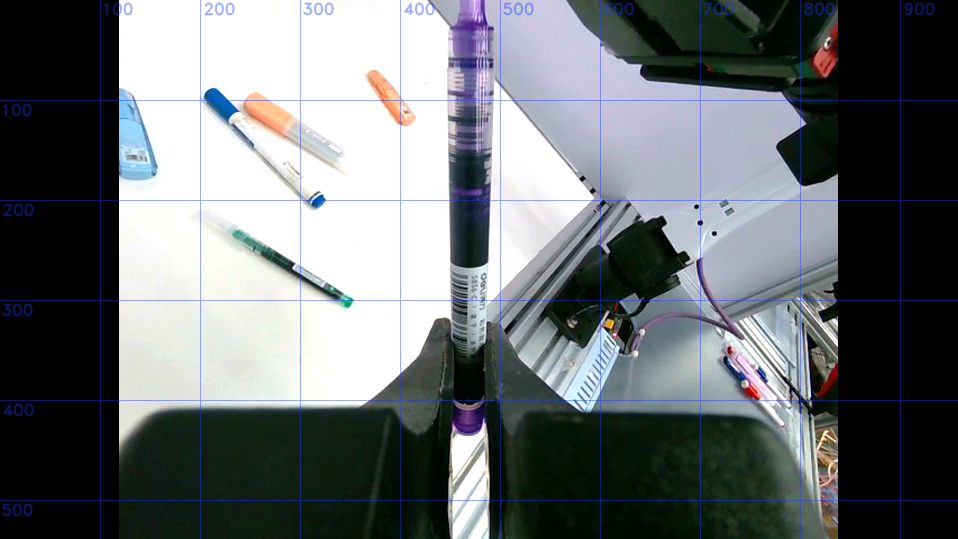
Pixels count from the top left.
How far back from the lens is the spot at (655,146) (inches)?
Relative to the camera, the spot at (655,146) sits at a depth of 30.6 inches.
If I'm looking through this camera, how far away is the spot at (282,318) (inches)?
Seen from the camera, the spot at (282,318) lies at a depth of 13.8 inches.
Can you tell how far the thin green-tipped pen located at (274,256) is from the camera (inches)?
The camera is separated from the thin green-tipped pen located at (274,256) by 14.4 inches.
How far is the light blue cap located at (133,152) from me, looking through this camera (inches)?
The picture puts the light blue cap located at (133,152) at a depth of 13.0 inches.
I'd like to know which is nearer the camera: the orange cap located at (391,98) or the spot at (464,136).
In the comparison between the orange cap located at (391,98) and the spot at (464,136), the closer to the camera is the spot at (464,136).
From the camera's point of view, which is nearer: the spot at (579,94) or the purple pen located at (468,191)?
Of the spot at (579,94) and the purple pen located at (468,191), the camera is closer to the purple pen located at (468,191).
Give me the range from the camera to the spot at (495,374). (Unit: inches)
The z-distance from the camera to the spot at (495,374) is 3.7 inches.
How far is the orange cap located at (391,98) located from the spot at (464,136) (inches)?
Between the orange cap located at (391,98) and the spot at (464,136), the distance is 20.2 inches.
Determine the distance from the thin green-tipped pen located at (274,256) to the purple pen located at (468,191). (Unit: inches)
The distance from the thin green-tipped pen located at (274,256) to the purple pen located at (468,191) is 12.5 inches.
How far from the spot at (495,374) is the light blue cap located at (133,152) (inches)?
The straight-line distance between the light blue cap located at (133,152) and the spot at (495,374) is 14.8 inches.
